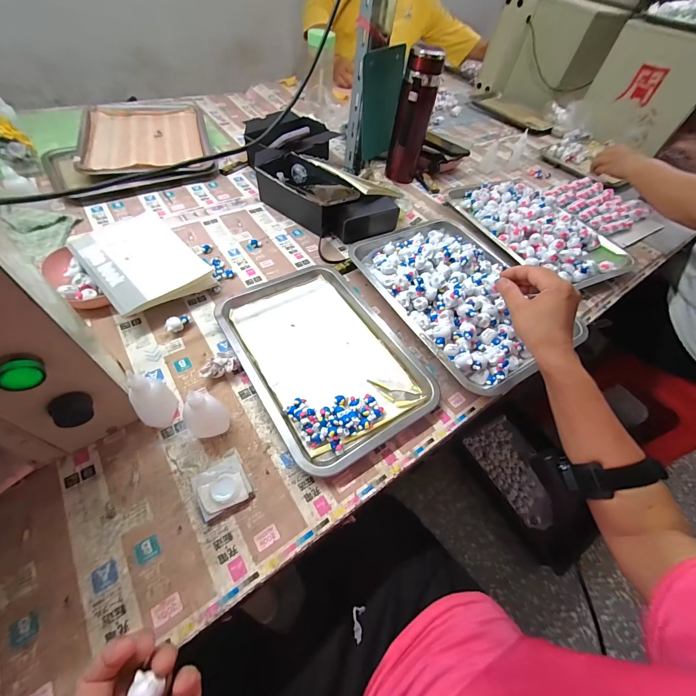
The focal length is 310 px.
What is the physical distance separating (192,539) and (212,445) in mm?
94

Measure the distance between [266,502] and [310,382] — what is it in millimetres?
158

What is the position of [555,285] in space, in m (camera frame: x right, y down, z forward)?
(0.238, -0.072, 0.357)

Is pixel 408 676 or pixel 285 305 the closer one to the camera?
pixel 408 676

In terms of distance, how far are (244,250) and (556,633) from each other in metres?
1.318

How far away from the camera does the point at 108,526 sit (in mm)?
310

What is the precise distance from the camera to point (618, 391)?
4.159ft

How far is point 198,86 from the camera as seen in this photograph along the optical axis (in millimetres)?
2098

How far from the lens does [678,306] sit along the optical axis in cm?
74.6

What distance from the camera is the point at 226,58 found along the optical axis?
2005 millimetres

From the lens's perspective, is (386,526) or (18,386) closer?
(18,386)

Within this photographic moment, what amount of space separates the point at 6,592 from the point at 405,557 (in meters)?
0.424

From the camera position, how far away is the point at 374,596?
39.9cm

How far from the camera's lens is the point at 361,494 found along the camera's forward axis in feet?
1.149

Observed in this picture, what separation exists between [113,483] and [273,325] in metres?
0.269

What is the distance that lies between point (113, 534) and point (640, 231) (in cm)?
110.0

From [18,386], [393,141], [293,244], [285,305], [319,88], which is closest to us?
[18,386]

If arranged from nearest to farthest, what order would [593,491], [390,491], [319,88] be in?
[593,491] → [319,88] → [390,491]

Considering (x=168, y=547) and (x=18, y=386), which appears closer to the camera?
(x=18, y=386)

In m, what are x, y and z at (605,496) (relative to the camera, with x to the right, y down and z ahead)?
(0.272, 0.157, 0.328)

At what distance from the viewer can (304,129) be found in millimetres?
685

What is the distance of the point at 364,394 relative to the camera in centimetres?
41.6

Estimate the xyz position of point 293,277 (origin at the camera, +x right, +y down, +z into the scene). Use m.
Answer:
(-0.092, -0.118, 0.522)
